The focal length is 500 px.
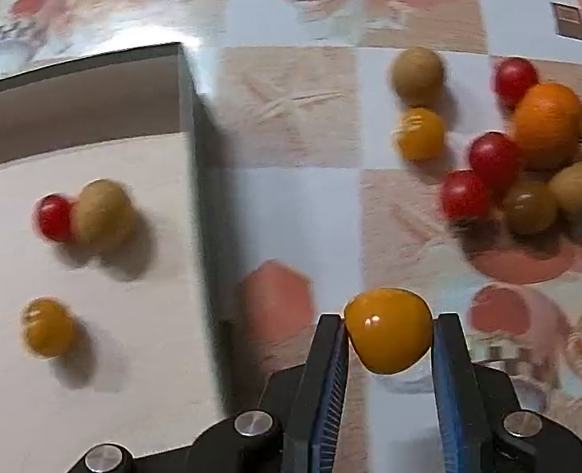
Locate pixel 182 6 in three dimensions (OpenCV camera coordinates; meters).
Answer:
(-0.061, -0.117, 0.234)

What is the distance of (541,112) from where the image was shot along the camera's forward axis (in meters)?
0.174

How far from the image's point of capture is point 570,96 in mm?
173

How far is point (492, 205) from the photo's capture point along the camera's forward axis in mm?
196

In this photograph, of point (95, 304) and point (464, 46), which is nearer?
point (95, 304)

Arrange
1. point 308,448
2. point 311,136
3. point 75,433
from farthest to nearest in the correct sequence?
1. point 311,136
2. point 75,433
3. point 308,448

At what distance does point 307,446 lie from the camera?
76 millimetres

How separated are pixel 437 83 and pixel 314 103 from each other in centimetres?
5.5

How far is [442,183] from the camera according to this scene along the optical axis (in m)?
0.187

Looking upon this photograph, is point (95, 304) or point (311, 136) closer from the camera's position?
point (95, 304)

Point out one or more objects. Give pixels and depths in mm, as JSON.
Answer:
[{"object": "shallow white tray", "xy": [16, 142], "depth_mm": 214}, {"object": "yellow cherry tomato", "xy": [388, 330], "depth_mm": 112}]

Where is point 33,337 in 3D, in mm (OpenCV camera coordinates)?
(-98, 38, 167)

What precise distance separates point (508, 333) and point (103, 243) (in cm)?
16.2

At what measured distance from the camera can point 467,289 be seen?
0.617ft

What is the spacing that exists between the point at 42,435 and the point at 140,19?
201 mm

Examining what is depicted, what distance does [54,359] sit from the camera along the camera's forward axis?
184 mm

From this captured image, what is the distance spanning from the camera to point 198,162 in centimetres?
18.7

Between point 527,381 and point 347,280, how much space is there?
8.3 cm
